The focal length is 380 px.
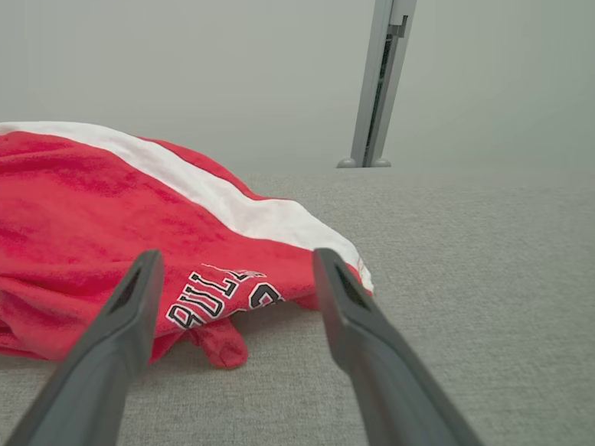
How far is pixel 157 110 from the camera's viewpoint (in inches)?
27.09

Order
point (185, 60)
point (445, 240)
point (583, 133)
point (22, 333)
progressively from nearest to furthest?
point (22, 333)
point (445, 240)
point (185, 60)
point (583, 133)

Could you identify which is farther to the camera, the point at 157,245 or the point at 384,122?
the point at 384,122

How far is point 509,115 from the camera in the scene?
811mm

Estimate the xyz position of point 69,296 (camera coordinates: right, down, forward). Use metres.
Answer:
(-0.104, 0.034, 0.161)

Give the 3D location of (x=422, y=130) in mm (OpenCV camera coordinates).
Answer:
(251, -189, 804)

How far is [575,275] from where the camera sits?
0.29m

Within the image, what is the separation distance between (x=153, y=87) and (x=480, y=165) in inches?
27.74

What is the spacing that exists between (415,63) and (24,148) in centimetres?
68.5

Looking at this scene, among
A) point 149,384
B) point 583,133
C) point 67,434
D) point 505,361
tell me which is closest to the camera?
point 67,434

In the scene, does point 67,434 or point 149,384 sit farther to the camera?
point 149,384

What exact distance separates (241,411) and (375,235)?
18.0 centimetres

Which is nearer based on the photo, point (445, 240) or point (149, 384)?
point (149, 384)

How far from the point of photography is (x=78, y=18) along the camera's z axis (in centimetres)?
57.5

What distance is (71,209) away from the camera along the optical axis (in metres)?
0.20

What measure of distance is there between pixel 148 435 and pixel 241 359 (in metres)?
0.06

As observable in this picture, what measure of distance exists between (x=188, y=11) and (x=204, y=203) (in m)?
0.51

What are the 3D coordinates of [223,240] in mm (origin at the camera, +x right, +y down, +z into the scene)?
(-47, 11, 235)

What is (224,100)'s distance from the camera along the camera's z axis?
699 millimetres

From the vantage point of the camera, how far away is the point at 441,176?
0.44m

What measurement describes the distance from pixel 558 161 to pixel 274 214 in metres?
0.88

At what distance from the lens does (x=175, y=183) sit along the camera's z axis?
24.0cm

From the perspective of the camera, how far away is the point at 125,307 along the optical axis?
0.08 metres
